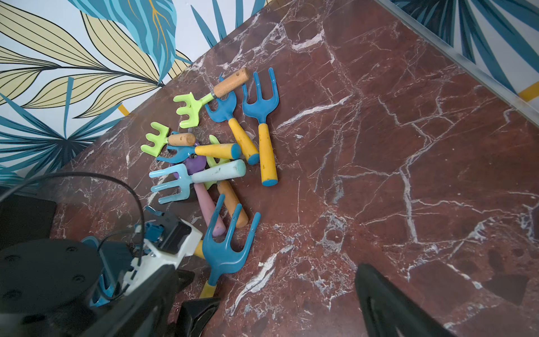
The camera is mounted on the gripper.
Relative to my fingertips, how far to the side is the pink handle?
A: 10cm right
B: 10cm left
B
how far is the pink handle in front of gripper along the direction its pointing
A: 15cm
B: 10cm
C: 29cm
D: 20cm
D
